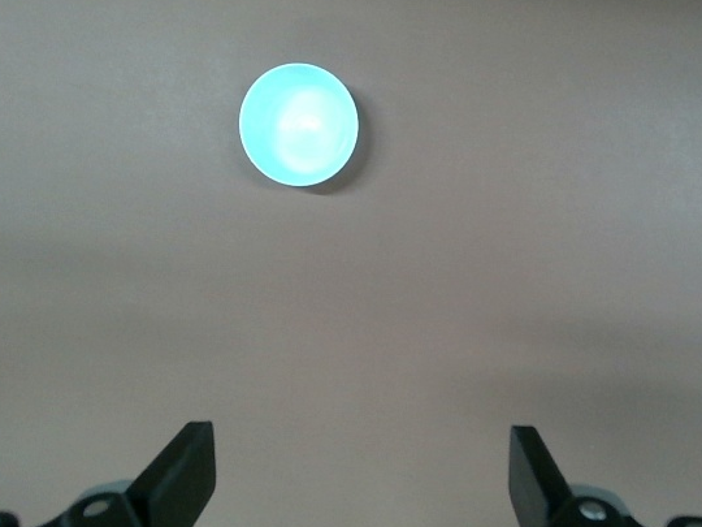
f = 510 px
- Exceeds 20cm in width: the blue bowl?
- nope
